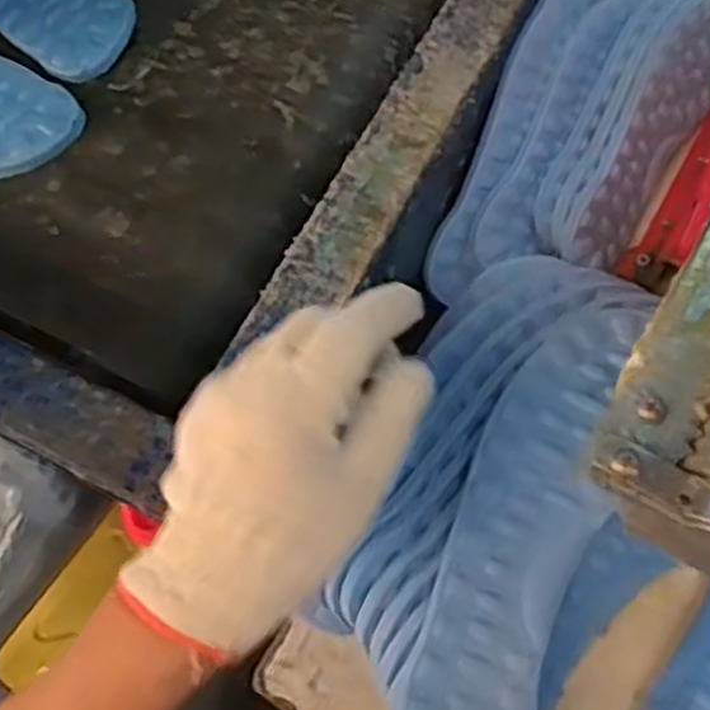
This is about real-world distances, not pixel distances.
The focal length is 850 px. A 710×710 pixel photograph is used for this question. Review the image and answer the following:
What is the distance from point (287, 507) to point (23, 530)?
0.55m

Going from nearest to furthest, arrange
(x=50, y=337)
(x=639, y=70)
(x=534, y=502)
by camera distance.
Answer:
(x=534, y=502) → (x=50, y=337) → (x=639, y=70)

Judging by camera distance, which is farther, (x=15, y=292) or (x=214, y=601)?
(x=15, y=292)

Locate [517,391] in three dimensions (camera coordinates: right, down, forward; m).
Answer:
(0.084, 0.018, 0.436)

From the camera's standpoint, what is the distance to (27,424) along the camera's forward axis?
0.44 meters

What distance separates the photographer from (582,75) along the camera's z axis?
0.53m

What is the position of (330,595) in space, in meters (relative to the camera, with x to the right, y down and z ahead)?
(-0.011, 0.120, 0.446)

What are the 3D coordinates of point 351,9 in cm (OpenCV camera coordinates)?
(-0.2, -21.7, 52.0)

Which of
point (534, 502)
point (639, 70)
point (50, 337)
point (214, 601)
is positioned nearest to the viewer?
point (214, 601)

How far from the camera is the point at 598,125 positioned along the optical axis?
51.5 centimetres

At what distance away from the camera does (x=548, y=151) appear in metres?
0.51

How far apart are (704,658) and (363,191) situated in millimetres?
295

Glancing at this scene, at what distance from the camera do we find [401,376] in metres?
0.34

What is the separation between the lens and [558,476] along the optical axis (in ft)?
1.37

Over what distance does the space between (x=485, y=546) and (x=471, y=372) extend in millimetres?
94

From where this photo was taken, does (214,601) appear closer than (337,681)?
Yes

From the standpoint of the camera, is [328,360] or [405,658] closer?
[328,360]

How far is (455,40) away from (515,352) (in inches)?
7.41

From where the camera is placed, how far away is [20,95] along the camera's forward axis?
51.5 cm

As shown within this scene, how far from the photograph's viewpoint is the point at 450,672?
1.358 feet

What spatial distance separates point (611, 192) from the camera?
19.99 inches

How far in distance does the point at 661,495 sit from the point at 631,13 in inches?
14.70

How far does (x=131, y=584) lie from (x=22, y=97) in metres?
0.32
